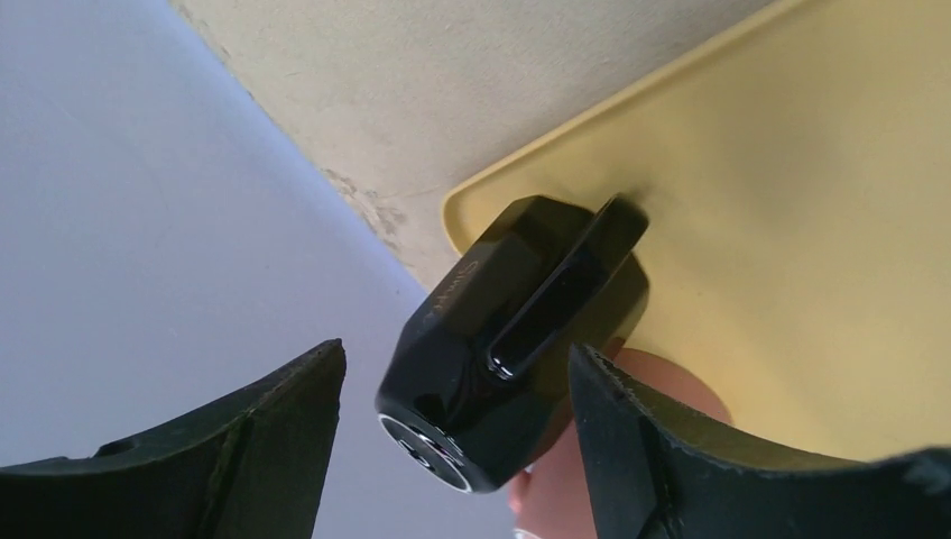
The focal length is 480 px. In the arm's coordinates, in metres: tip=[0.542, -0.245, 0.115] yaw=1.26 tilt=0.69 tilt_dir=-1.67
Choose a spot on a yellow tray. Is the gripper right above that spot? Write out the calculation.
Yellow tray: pixel (774, 145)
Going straight down, the gripper lands at: (607, 186)
Error right in the picture: about 0.043 m
Error up in the picture: about 0.042 m
Picture right, in the arm's axes = (cos(yaw), sin(yaw)) = (cos(1.26), sin(1.26)) = (0.306, 0.952)
Picture up, in the arm's axes = (-sin(yaw), cos(yaw)) = (-0.952, 0.306)
Move = error right * picture right + error up * picture up = 0.043 * (0.306, 0.952) + 0.042 * (-0.952, 0.306) = (-0.027, 0.054) m
Target = tip + move = (0.542, -0.245) + (-0.027, 0.054) = (0.515, -0.191) m
Length of the move = sqrt((-0.027)^2 + 0.054^2) = 0.060 m
Lined up (within 0.02 m)? 0.060 >= 0.02, so no
